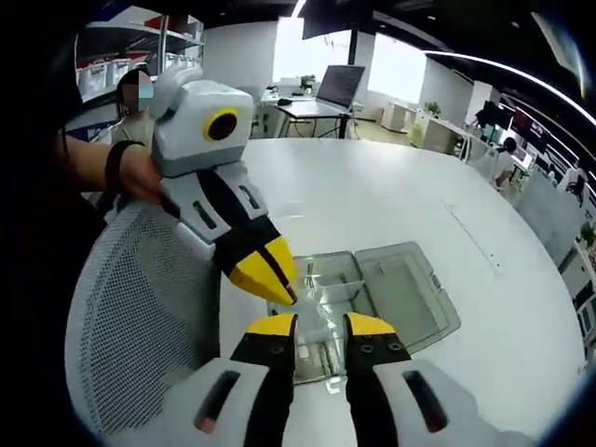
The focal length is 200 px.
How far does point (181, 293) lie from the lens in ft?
0.693

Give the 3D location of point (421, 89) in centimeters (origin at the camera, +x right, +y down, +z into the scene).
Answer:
(291.2, -370.2, 375.1)

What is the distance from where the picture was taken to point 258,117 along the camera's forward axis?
2291 mm

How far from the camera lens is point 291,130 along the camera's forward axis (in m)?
2.009

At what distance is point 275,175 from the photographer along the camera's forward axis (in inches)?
19.97

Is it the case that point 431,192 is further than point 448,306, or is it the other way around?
point 431,192

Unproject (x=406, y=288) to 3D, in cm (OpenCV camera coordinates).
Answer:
(13.2, 8.7, 24.7)

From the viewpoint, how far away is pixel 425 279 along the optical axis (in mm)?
258

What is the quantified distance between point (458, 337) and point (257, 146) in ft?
2.571

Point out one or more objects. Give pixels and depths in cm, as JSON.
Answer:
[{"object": "plastic box lid", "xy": [391, 298], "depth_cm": 23.5}, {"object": "white counter", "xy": [372, 196], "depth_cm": 47.8}]

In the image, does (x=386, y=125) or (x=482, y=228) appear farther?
(x=386, y=125)

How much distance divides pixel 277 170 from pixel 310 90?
261.4cm

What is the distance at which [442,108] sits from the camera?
4060 mm

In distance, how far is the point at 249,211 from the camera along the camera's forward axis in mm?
144

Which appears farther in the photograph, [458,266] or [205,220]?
[458,266]

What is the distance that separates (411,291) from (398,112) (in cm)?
494.4

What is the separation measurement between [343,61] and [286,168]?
14.367 feet

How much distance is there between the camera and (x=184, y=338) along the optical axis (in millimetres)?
185
